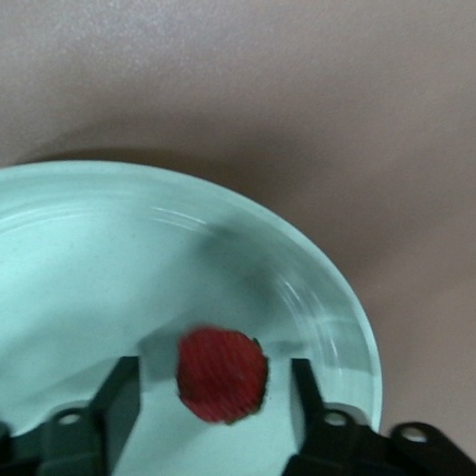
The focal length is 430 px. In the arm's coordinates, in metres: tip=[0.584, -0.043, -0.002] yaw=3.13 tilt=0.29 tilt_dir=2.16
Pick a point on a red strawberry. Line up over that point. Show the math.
Red strawberry: pixel (221, 374)
Going straight down, the gripper lands at: (214, 378)
Error right in the image ≈ 0.000 m
Error up in the image ≈ 0.021 m
Image right, in the arm's axes = (cos(yaw), sin(yaw)) = (cos(3.13), sin(3.13)) = (-1.000, 0.012)
Image up, in the arm's axes = (-sin(yaw), cos(yaw)) = (-0.012, -1.000)
Move = error right · image right + error up · image up = 0.000 · (-1.000, 0.012) + 0.021 · (-0.012, -1.000) = (0.000, -0.021) m
New position = tip + move = (0.584, -0.043) + (0.000, -0.021) = (0.584, -0.064) m
Length of the move = √(0.000² + (-0.021)²) = 0.021 m
Lined up before the move (within 0.02 m)? 0.021 ≥ 0.02, so no
